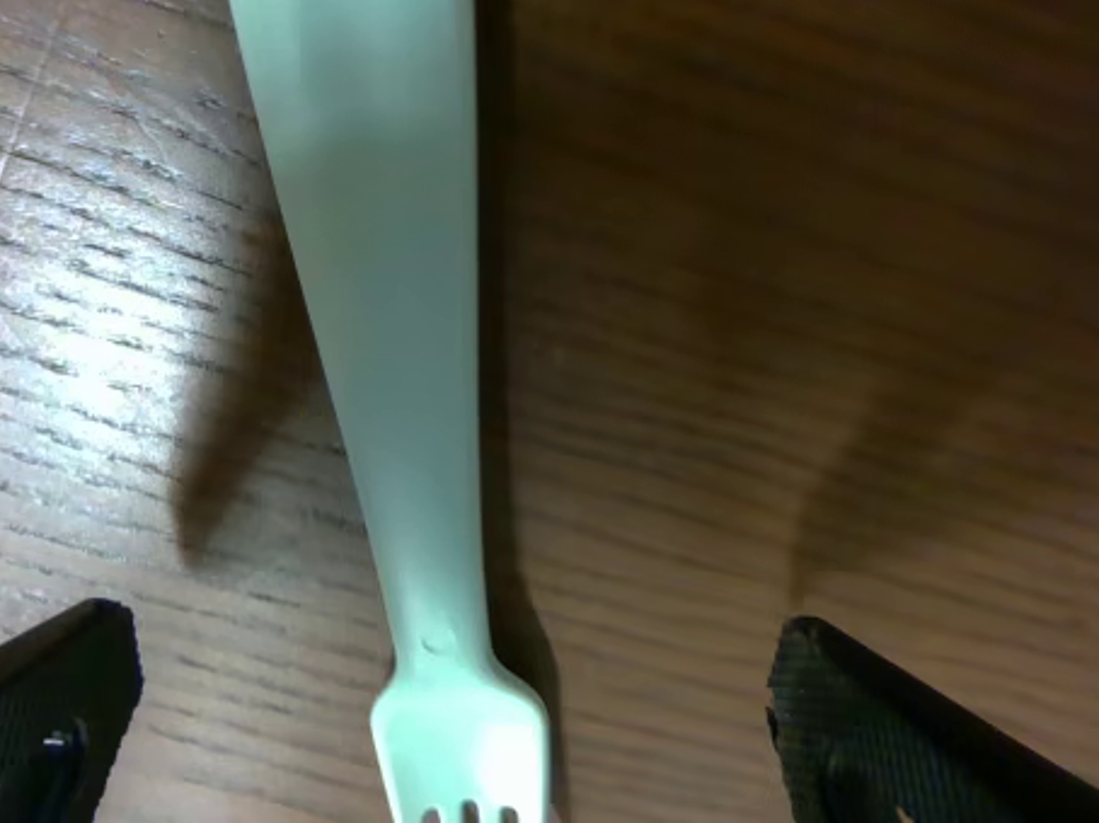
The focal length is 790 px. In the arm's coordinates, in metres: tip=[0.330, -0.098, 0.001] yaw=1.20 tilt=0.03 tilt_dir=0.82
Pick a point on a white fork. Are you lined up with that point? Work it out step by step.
White fork: pixel (349, 15)
Where the gripper would land: (445, 620)
Error right in the picture: about -0.010 m
Error up in the picture: about 0.071 m
Picture right, in the arm's axes = (cos(yaw), sin(yaw)) = (cos(1.20), sin(1.20)) = (0.362, 0.932)
Picture up, in the arm's axes = (-sin(yaw), cos(yaw)) = (-0.932, 0.362)
Move = error right * picture right + error up * picture up = -0.010 * (0.362, 0.932) + 0.071 * (-0.932, 0.362) = (-0.070, 0.016) m
Goal = tip + move = (0.330, -0.098) + (-0.070, 0.016) = (0.260, -0.082) m
Distance to move = sqrt((-0.070)^2 + 0.016^2) = 0.072 m
Lined up (within 0.02 m)? 0.072 >= 0.02, so no
